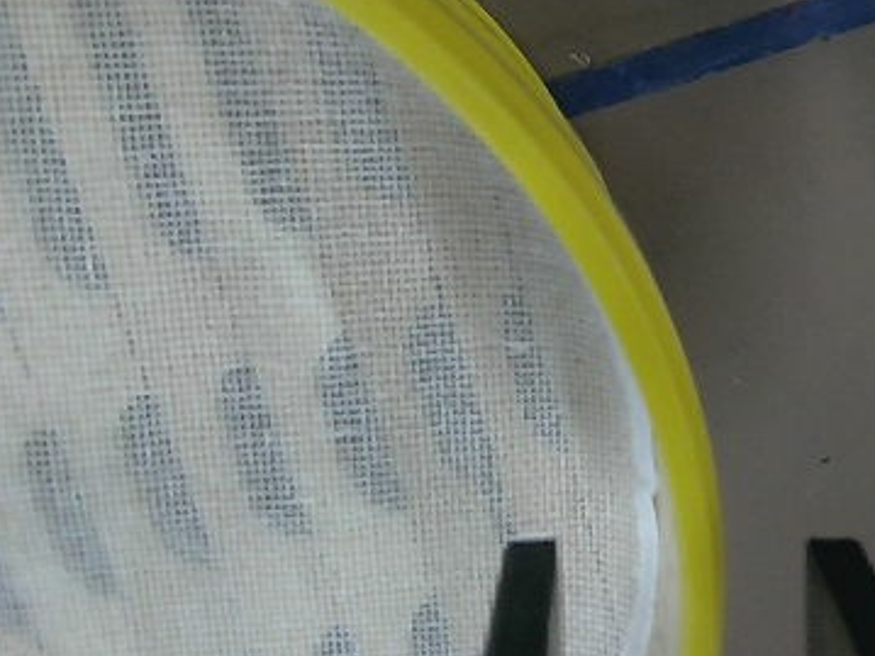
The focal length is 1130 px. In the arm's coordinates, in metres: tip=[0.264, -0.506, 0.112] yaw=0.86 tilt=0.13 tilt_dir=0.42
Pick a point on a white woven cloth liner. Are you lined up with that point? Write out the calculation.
White woven cloth liner: at (181, 301)
Where the gripper would land: (680, 608)
Gap right in the image ≈ -0.071 m
Gap up in the image ≈ 0.042 m
Image right, in the arm's axes = (cos(yaw), sin(yaw)) = (cos(0.86), sin(0.86)) = (0.652, 0.758)
Image up, in the arm's axes = (-sin(yaw), cos(yaw)) = (-0.758, 0.652)
Move = gap right * image right + gap up * image up = -0.071 * (0.652, 0.758) + 0.042 * (-0.758, 0.652) = (-0.078, -0.026) m
Target = tip + move = (0.264, -0.506) + (-0.078, -0.026) = (0.186, -0.532) m
Distance to move = sqrt((-0.078)^2 + (-0.026)^2) = 0.082 m
Lined up (within 0.02 m)? 0.082 >= 0.02, so no
